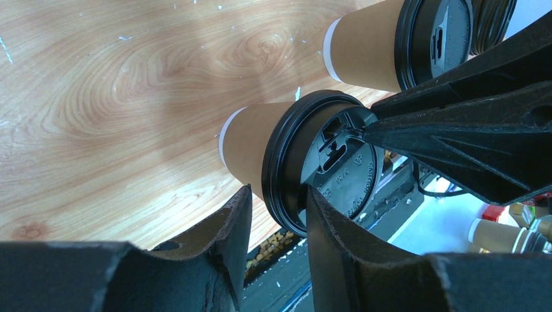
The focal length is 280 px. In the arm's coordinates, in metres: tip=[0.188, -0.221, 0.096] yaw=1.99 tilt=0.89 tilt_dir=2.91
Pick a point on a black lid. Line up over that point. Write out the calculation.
Black lid: pixel (319, 155)
Going straight down, the gripper lands at: (278, 191)
Error right in the image ≈ 0.017 m
Error up in the image ≈ 0.020 m
Image right, in the arm's axes = (cos(yaw), sin(yaw)) = (cos(1.99), sin(1.99)) = (-0.407, 0.913)
Image up, in the arm's axes = (-sin(yaw), cos(yaw)) = (-0.913, -0.407)
Move = error right · image right + error up · image up = 0.017 · (-0.407, 0.913) + 0.020 · (-0.913, -0.407) = (-0.025, 0.007) m
New position = tip + move = (0.188, -0.221) + (-0.025, 0.007) = (0.163, -0.214) m
Distance to move = √((-0.025)² + 0.007²) = 0.026 m
Lined up already (within 0.02 m)? 0.026 ≥ 0.02, so no
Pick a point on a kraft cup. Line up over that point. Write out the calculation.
Kraft cup: pixel (248, 128)
Going straight down, the gripper lands at: (278, 191)
Error right in the image ≈ 0.008 m (measured in the arm's xy plane; from this camera angle, the point appears left of the landing spot)
Error up in the image ≈ 0.028 m
Image right, in the arm's axes = (cos(yaw), sin(yaw)) = (cos(1.99), sin(1.99)) = (-0.407, 0.913)
Image up, in the arm's axes = (-sin(yaw), cos(yaw)) = (-0.913, -0.407)
Move = error right · image right + error up · image up = 0.008 · (-0.407, 0.913) + 0.028 · (-0.913, -0.407) = (-0.029, -0.004) m
New position = tip + move = (0.188, -0.221) + (-0.029, -0.004) = (0.159, -0.225) m
Distance to move = √((-0.029)² + (-0.004)²) = 0.029 m
Lined up already (within 0.02 m)? 0.029 ≥ 0.02, so no
